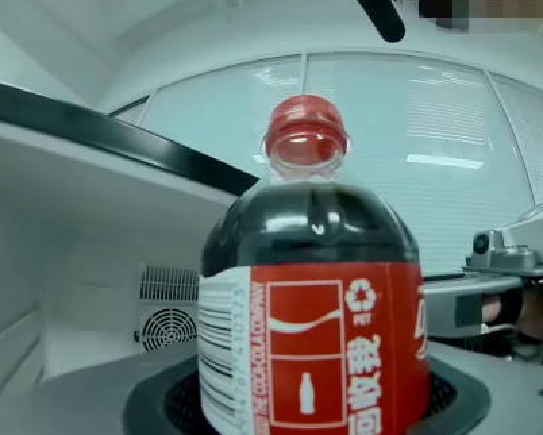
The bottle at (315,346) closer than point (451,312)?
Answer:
yes
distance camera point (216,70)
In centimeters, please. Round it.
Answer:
around 117 cm
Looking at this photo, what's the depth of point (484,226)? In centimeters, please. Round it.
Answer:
around 50 cm
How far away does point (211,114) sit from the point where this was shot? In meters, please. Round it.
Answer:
around 1.06 m
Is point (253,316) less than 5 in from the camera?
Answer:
yes
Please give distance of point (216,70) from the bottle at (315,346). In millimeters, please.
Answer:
around 1521 mm
